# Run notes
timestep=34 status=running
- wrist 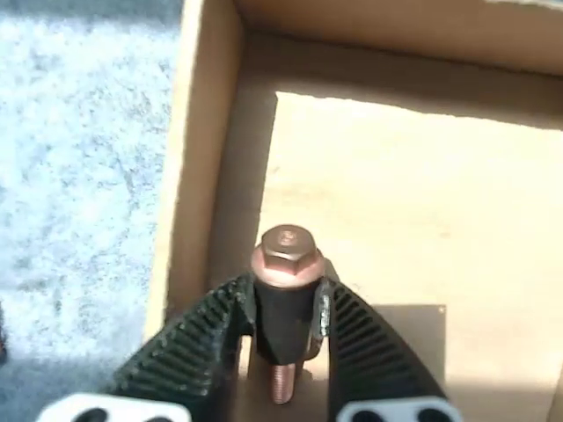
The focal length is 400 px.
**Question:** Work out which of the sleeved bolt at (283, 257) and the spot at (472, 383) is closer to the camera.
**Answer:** The sleeved bolt at (283, 257)

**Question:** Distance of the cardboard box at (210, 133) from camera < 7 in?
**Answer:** Yes

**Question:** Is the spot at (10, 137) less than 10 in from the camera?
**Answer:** Yes

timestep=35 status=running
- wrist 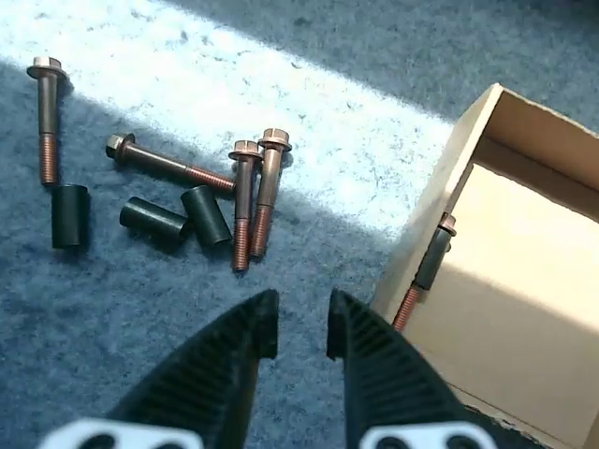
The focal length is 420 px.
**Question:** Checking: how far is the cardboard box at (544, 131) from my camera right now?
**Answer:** 9.2 in

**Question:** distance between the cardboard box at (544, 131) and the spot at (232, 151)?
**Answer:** 6.8 in

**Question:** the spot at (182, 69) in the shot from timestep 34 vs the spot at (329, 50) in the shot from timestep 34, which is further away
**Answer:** The spot at (329, 50) in the shot from timestep 34

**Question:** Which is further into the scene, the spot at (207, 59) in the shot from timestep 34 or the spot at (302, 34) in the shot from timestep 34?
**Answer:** The spot at (302, 34) in the shot from timestep 34

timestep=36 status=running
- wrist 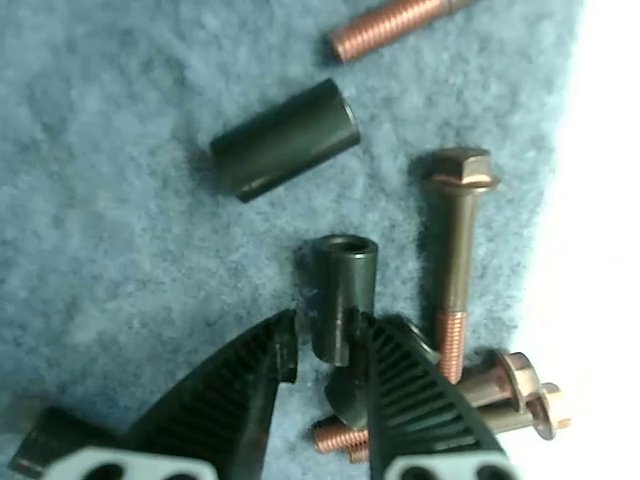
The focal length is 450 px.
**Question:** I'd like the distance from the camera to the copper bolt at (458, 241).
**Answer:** 5.0 in

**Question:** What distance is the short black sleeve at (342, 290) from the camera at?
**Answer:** 4.7 in

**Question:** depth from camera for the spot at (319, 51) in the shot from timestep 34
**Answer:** 5.7 in

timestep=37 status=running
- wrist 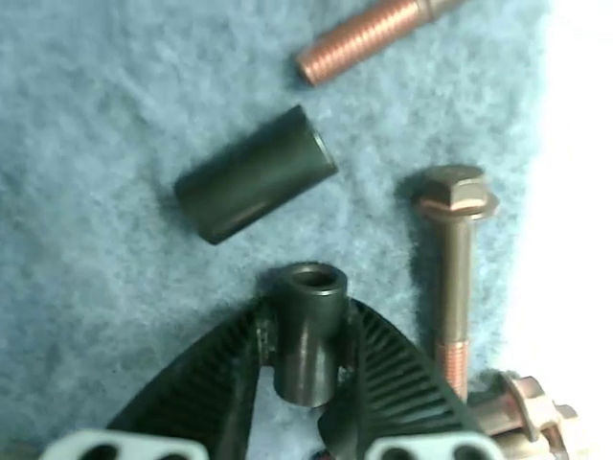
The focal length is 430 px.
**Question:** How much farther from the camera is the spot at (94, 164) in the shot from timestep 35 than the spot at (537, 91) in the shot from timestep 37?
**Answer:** 5.5 in

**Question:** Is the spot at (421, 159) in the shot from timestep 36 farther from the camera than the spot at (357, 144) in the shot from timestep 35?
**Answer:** No

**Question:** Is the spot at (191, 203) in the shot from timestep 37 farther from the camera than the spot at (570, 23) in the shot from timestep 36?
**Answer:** No

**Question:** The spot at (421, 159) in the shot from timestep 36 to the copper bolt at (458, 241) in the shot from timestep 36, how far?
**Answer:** 1.0 in

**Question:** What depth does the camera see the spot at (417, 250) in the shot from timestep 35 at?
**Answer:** 7.8 in

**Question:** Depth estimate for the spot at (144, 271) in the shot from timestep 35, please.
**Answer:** 9.4 in

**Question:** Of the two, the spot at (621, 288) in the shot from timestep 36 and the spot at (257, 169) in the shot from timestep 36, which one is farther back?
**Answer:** The spot at (621, 288) in the shot from timestep 36

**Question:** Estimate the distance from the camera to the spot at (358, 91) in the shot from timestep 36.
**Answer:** 4.7 in

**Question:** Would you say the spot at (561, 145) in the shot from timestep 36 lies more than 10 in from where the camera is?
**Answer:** No

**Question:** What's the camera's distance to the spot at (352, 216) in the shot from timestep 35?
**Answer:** 9.9 in

